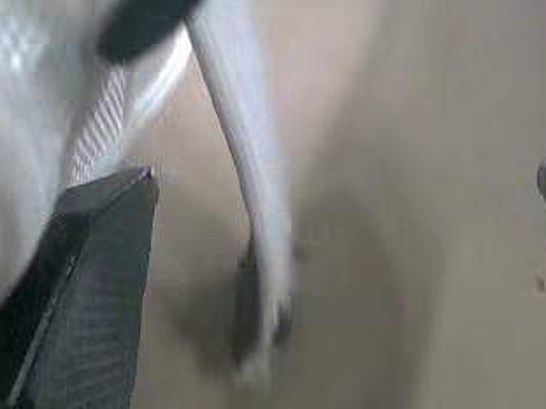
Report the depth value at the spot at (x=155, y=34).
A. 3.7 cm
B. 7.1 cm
B

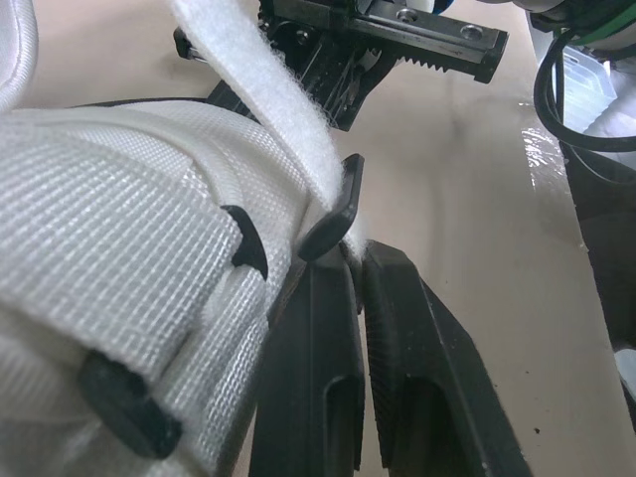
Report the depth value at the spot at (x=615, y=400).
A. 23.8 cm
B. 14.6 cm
B

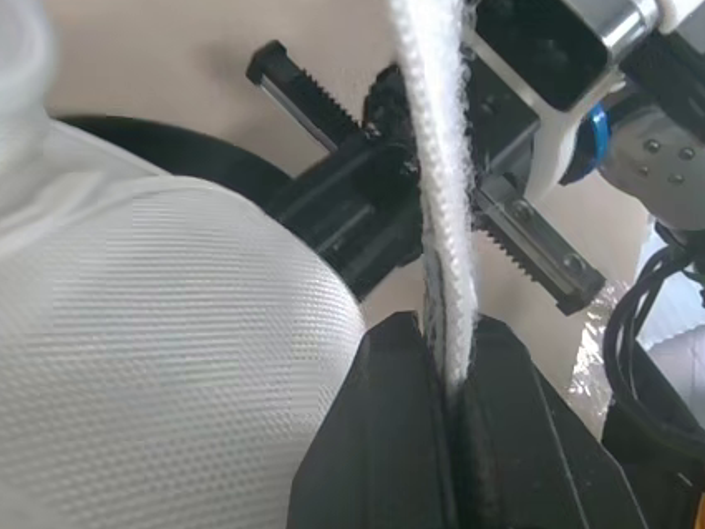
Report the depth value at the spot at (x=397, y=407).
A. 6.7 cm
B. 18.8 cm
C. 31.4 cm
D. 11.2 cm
A

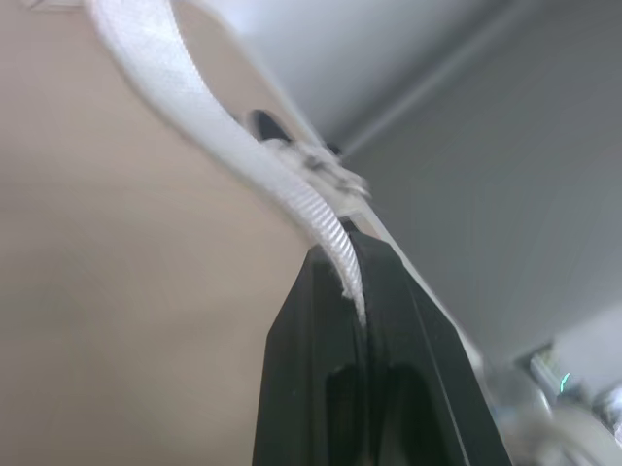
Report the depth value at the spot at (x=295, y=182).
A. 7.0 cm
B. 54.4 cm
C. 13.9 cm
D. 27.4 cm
A

